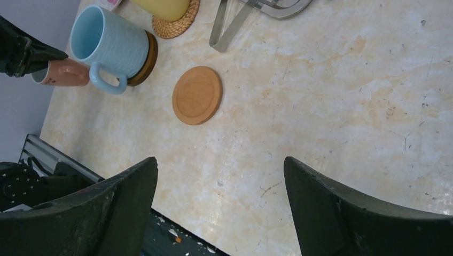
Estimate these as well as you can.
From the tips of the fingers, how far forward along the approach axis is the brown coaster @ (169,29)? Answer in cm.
31.1 centimetres
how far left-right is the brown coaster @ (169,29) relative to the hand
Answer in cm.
Left by 9.6 centimetres
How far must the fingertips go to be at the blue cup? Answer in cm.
30.7 centimetres
